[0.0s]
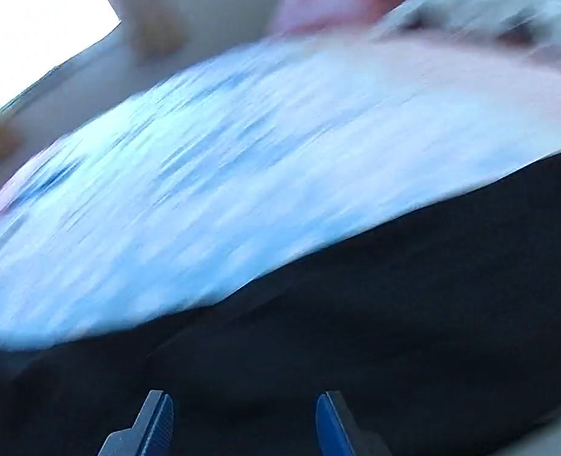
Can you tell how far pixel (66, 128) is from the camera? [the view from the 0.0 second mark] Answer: about 213.5 centimeters
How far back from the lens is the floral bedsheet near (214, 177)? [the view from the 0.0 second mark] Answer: about 46.0 centimeters
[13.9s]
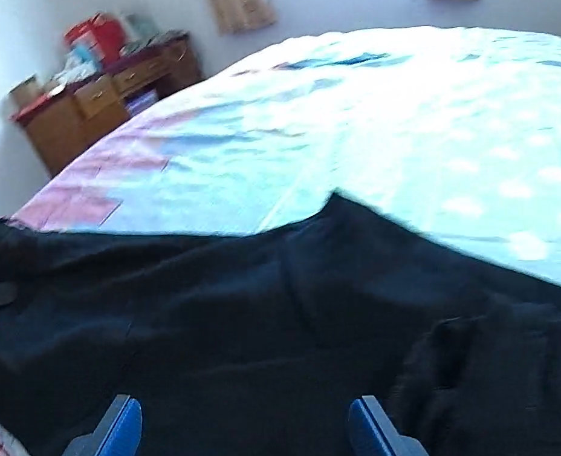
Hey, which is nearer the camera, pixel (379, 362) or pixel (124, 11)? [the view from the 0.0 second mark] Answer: pixel (379, 362)
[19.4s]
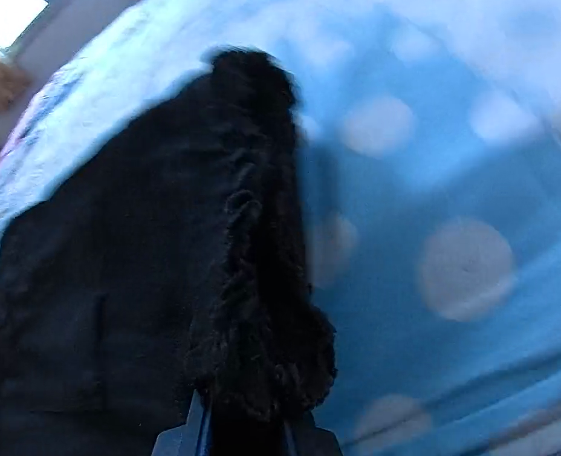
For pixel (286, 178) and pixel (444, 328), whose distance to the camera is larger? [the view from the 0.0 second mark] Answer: pixel (286, 178)
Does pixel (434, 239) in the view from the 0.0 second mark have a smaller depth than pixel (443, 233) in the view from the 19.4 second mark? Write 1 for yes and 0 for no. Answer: 0
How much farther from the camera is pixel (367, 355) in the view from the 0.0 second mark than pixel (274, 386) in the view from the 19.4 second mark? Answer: 8.3 centimeters
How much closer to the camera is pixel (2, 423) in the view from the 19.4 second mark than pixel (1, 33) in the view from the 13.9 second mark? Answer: 143.9 centimeters
